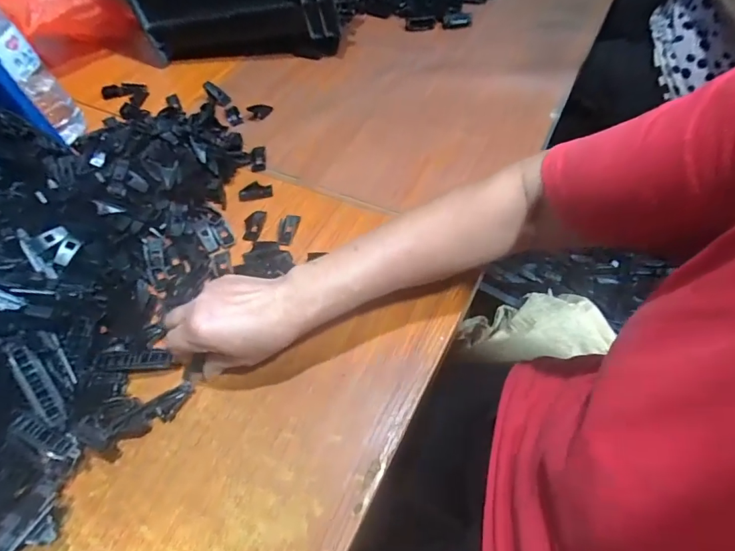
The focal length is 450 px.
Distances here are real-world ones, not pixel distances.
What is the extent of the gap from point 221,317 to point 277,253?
5.77 inches

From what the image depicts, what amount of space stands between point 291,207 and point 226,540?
0.34m

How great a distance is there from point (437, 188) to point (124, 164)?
1.230 ft

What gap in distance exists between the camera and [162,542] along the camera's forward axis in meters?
0.36

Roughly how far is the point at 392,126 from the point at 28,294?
44.9 centimetres

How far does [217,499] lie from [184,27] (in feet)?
2.30

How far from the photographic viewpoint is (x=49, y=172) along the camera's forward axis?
0.52 metres

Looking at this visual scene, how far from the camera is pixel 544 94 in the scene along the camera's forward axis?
2.015 feet

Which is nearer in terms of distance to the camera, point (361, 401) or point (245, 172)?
point (361, 401)

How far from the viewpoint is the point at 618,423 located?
0.888ft

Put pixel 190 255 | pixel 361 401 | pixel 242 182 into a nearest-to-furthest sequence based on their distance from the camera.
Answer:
pixel 361 401 < pixel 190 255 < pixel 242 182

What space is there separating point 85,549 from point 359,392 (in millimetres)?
247

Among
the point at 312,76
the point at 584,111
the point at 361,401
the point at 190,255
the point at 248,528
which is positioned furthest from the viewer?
the point at 584,111

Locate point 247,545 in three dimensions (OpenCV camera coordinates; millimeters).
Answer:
(-93, 209, 349)

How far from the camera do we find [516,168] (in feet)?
1.20

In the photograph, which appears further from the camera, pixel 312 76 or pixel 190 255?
pixel 312 76

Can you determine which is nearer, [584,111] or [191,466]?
[191,466]

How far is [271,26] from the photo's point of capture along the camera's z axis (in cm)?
72.2

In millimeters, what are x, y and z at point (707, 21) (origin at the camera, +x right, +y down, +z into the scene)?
(587, -439, 769)

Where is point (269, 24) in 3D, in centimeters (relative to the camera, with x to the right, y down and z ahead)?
(-15.6, -40.2, 71.8)

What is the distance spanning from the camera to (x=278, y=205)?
53.8 cm

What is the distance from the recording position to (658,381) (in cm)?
25.5

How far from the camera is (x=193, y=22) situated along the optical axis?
2.338 feet
